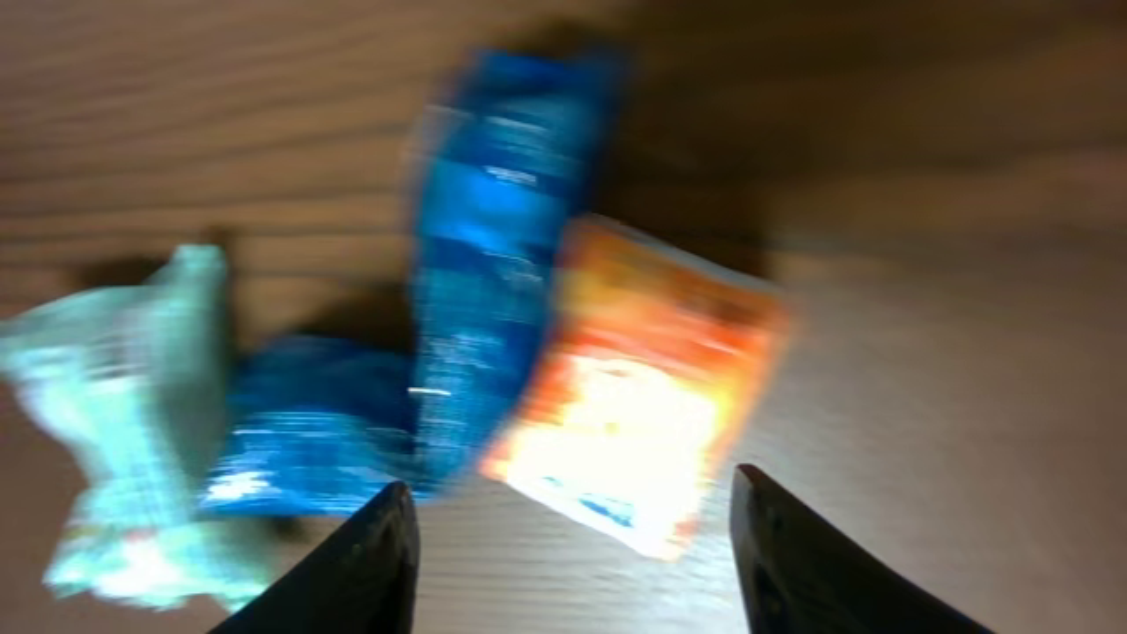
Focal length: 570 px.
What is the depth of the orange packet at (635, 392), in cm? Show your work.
Real size ~ 7.3 cm
Endpoints: (584, 523), (690, 254)
Size in the image = sqrt((690 - 584)**2 + (523 - 254)**2) = 289 px
Distance from the camera = focal length * real size / size in the image = 570 * 7.3 / 289 = 14.4 cm
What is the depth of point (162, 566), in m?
0.182
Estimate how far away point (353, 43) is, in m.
0.173
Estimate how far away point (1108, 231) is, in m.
0.130
